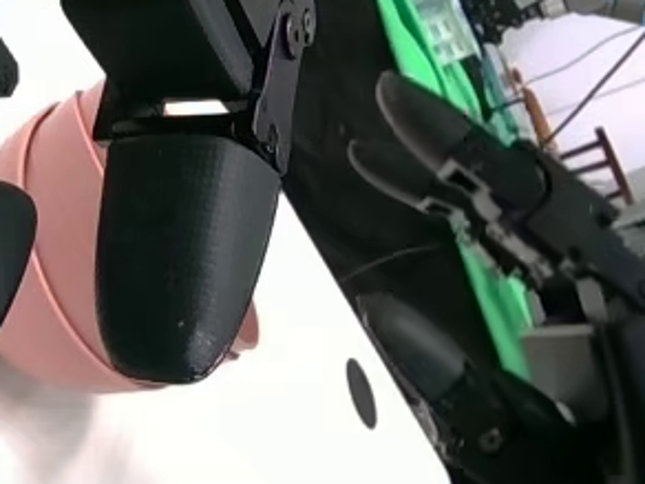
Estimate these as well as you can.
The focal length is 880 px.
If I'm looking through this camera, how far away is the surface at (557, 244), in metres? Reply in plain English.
From the viewpoint of this photo, the surface at (557, 244) is 0.266 metres away.
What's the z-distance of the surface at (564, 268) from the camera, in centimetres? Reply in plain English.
The camera sees the surface at (564, 268) at a depth of 27.0 centimetres.
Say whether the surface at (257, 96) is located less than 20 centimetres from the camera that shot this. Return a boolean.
True
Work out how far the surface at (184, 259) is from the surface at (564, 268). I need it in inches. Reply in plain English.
A string stretched from the surface at (184, 259) to the surface at (564, 268) would measure 6.4 inches.
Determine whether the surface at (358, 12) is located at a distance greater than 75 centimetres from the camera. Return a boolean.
True
